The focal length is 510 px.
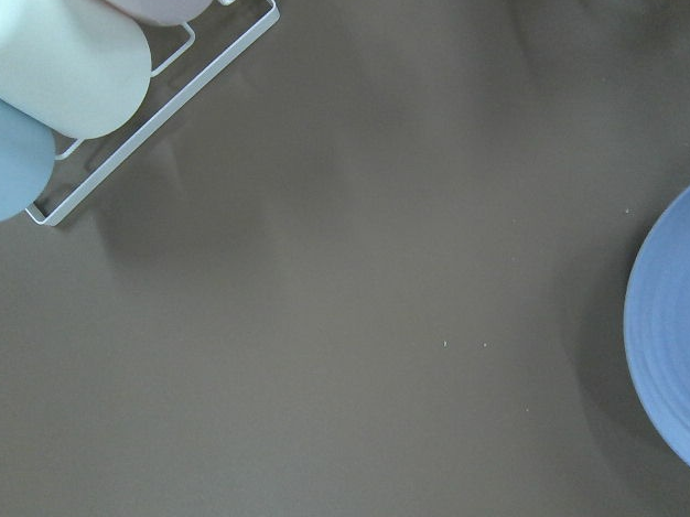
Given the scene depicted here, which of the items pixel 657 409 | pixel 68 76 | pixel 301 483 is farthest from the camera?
pixel 301 483

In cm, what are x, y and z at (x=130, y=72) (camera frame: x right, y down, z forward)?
(-11.3, -9.8, 27.1)

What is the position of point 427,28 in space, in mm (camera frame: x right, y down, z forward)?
(57, -160, 358)

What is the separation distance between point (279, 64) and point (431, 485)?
31.3 centimetres

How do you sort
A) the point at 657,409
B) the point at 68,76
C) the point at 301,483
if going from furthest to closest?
the point at 301,483
the point at 657,409
the point at 68,76

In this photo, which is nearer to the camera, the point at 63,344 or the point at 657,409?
the point at 657,409

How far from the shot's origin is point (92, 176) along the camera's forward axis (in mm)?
361

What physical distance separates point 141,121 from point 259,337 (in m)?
0.178

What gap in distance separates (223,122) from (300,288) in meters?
0.131

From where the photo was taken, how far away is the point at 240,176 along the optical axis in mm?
366

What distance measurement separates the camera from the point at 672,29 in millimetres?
346

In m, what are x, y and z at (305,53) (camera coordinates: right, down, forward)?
(-0.028, -0.145, 0.364)

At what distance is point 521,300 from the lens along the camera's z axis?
1.145 feet

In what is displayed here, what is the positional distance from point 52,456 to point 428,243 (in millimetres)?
313

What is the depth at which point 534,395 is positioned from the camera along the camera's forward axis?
347 millimetres

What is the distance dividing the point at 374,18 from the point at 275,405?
281 mm

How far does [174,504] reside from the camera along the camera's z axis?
0.364 m

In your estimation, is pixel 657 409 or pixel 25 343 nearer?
pixel 657 409

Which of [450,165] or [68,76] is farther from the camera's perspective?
[450,165]

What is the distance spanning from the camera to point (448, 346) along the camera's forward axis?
1.154 feet

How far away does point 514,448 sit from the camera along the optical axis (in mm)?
347

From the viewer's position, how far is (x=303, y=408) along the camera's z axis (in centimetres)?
35.8

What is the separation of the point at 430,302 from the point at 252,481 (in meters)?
0.177
